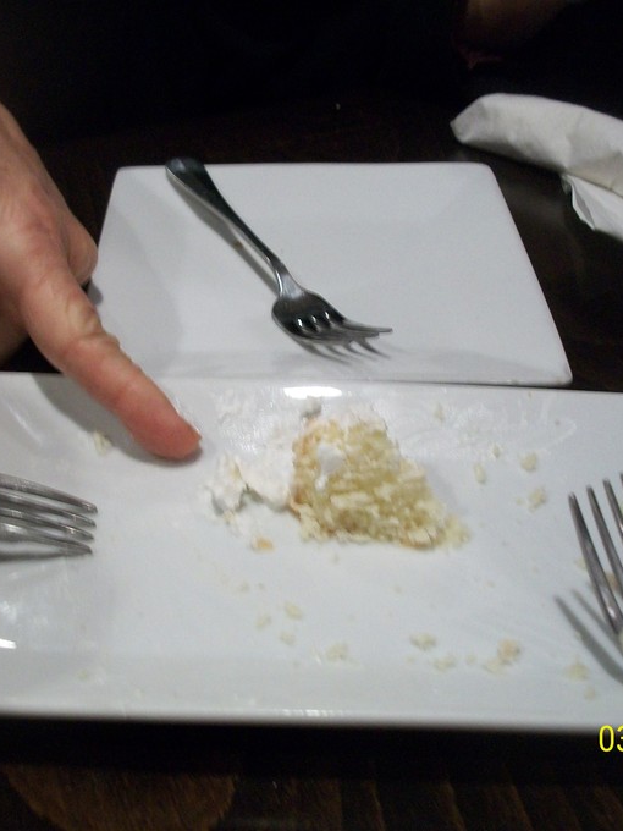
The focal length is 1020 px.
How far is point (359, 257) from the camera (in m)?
0.457
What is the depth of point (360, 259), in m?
0.457
